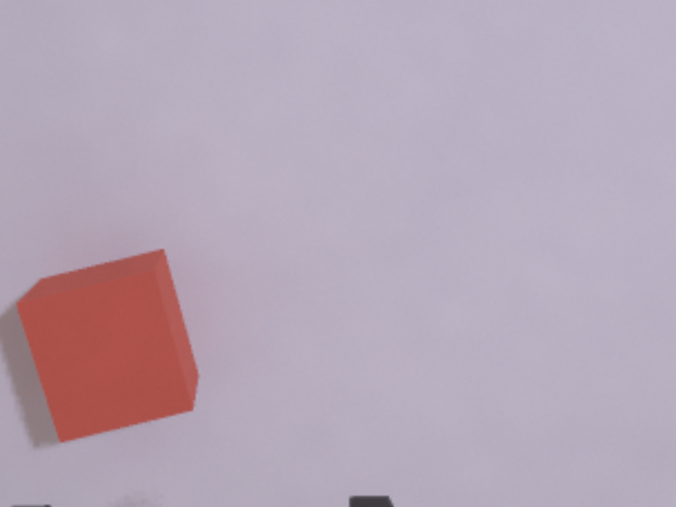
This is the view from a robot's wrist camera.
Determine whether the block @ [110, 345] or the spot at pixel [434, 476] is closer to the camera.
The block @ [110, 345]
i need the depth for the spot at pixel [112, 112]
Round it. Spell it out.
Twenty-five centimetres
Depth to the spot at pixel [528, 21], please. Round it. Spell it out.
Twenty-five centimetres
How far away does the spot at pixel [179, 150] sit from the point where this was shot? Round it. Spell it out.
Twenty-five centimetres
